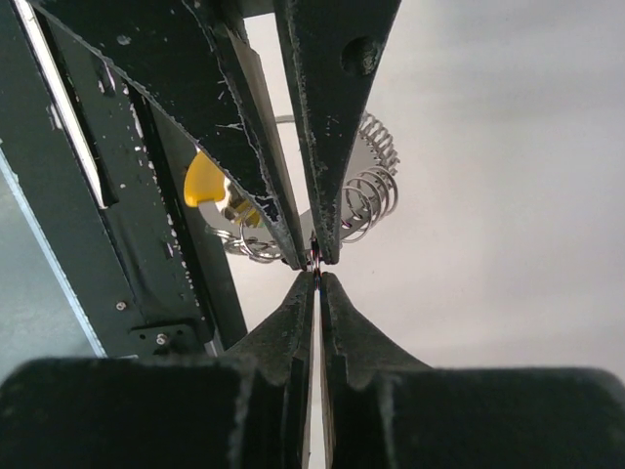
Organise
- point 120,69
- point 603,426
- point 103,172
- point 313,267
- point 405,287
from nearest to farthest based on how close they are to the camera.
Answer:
point 603,426
point 120,69
point 313,267
point 103,172
point 405,287

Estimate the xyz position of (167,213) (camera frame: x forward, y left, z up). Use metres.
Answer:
(0.382, 0.131, 0.019)

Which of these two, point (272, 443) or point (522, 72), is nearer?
point (272, 443)

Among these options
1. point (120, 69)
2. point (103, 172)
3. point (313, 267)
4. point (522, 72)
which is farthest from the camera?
point (103, 172)

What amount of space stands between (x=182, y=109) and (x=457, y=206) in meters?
0.34

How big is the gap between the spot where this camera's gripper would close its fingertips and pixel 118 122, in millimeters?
273

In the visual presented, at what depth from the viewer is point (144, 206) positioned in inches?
14.88

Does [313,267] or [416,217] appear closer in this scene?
[313,267]

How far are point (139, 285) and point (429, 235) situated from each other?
28.6 cm

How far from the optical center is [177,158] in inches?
14.68

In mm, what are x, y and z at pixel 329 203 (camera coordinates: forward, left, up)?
(113, -5, 8)

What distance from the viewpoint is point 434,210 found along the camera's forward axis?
0.39 meters

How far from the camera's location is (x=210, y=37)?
6.9 cm

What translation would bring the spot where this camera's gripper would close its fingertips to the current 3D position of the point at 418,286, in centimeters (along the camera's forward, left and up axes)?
(27.5, -10.6, -3.6)

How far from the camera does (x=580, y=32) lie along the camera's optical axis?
1.038ft

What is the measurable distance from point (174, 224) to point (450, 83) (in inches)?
10.57

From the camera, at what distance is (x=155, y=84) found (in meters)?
0.07

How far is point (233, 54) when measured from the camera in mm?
73

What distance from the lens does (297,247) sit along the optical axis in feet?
0.42

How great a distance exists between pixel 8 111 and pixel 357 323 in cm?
36.8

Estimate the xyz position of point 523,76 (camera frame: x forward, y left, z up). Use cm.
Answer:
(33.1, -17.0, 12.7)

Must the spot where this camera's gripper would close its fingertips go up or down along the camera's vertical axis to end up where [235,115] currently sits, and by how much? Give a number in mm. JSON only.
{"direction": "up", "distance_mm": 41}

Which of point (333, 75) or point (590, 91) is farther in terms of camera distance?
point (590, 91)

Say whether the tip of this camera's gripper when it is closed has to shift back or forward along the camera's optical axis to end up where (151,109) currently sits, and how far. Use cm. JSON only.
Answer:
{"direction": "forward", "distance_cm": 20.5}

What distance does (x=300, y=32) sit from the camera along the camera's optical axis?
7.1cm

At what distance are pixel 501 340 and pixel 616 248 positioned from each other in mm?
148
